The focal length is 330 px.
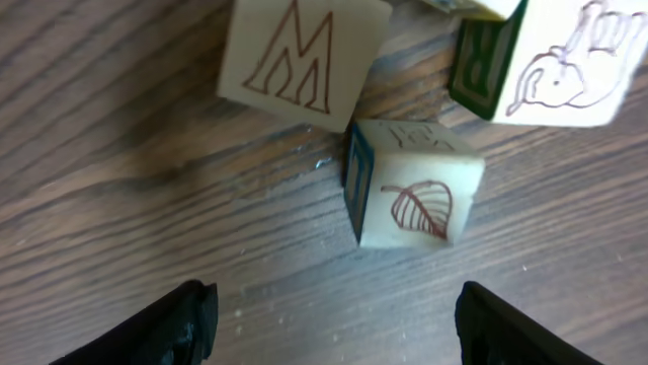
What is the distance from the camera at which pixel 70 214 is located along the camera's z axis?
0.387 ft

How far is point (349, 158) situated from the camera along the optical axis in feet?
0.361

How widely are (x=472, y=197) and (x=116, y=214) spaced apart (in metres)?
0.120

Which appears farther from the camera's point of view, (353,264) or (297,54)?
(353,264)

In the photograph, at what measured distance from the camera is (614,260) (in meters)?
0.145

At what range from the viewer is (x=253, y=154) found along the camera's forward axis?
0.112 metres

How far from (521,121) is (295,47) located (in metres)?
0.057

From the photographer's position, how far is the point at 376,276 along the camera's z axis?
141 mm

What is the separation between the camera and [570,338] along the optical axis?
0.170m

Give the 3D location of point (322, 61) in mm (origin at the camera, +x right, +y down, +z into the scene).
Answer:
(-1, -26, 70)

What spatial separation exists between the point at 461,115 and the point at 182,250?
11.4cm

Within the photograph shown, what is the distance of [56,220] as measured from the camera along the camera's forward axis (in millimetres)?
119

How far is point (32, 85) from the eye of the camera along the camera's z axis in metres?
0.097

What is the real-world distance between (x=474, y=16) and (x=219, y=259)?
0.118 meters

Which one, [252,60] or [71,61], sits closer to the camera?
[252,60]

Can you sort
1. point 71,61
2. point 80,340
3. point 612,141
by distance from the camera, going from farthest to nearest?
1. point 80,340
2. point 612,141
3. point 71,61

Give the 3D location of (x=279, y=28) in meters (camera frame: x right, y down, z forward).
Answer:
(-0.009, -0.031, 0.067)
